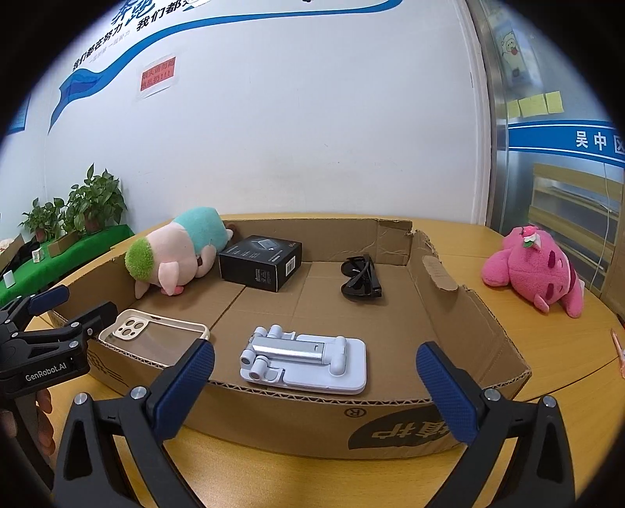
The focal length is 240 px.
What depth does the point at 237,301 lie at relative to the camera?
31.7 centimetres

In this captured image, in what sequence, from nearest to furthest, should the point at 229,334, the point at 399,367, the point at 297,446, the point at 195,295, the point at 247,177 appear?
the point at 297,446, the point at 399,367, the point at 229,334, the point at 195,295, the point at 247,177

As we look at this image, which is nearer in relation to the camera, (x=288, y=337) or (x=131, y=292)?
(x=288, y=337)

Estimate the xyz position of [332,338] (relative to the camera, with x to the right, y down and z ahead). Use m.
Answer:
(0.016, 0.063, 0.216)

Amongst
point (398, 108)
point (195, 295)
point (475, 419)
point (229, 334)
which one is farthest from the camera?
point (398, 108)

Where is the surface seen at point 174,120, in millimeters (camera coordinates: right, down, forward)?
(-619, -662, 771)

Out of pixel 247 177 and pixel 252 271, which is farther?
pixel 247 177

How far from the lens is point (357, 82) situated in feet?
2.188

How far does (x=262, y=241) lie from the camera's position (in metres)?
0.402

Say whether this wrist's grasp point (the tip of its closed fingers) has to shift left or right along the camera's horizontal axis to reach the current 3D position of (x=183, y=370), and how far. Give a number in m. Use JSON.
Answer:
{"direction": "left", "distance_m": 0.051}

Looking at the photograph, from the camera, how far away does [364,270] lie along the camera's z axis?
315 millimetres

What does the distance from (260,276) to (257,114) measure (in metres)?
0.743

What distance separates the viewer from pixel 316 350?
197 millimetres

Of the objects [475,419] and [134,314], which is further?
[134,314]

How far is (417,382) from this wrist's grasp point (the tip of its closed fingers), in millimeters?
127

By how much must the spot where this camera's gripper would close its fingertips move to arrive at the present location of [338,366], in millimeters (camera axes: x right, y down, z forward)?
(18, 40, 52)

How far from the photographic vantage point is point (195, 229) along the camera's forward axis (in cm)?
33.4

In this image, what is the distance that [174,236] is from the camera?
30.1 cm

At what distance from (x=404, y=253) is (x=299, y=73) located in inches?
30.72

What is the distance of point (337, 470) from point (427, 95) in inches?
40.82

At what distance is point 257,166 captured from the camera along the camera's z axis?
0.843 meters

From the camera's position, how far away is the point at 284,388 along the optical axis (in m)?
0.185

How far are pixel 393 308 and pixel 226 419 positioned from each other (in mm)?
240

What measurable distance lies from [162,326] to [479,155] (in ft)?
3.608

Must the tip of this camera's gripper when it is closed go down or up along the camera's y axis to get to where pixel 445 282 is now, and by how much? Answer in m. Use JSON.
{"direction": "up", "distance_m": 0.024}

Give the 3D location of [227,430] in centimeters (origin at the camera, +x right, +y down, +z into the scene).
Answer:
(-5.8, 10.6, 12.6)

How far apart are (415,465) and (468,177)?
3.218ft
